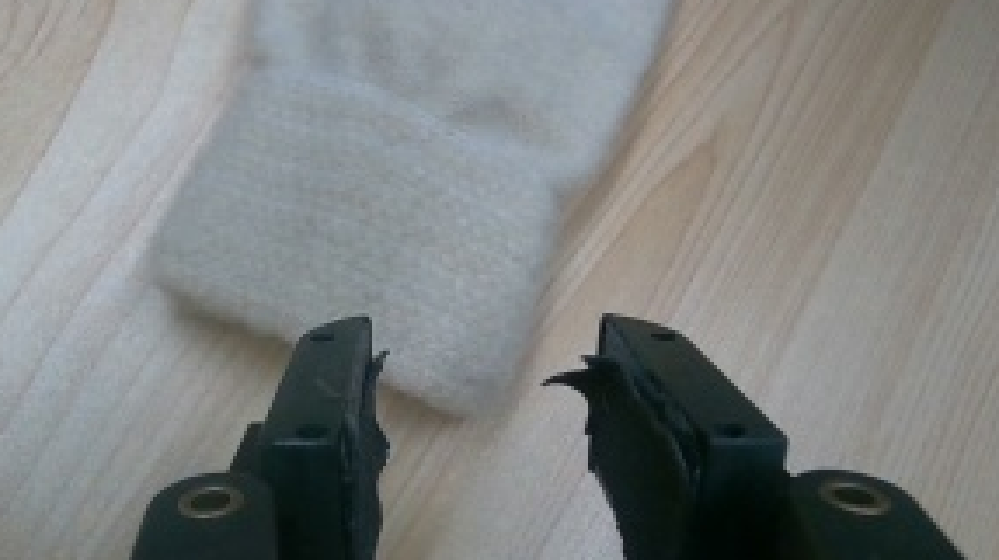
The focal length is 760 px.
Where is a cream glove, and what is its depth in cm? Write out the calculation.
Pixel: (415, 126)
Opposite edges: (252, 64), (569, 197)
Size in pixels = sqrt((569 - 252)**2 + (197 - 64)**2) = 344 px
Physical size ~ 7.8 cm
Distance from the camera = focal length * physical size / size in pixels = 760 * 7.8 / 344 = 17.2 cm
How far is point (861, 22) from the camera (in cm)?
20.5
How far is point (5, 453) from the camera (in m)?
0.140
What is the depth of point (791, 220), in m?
0.182
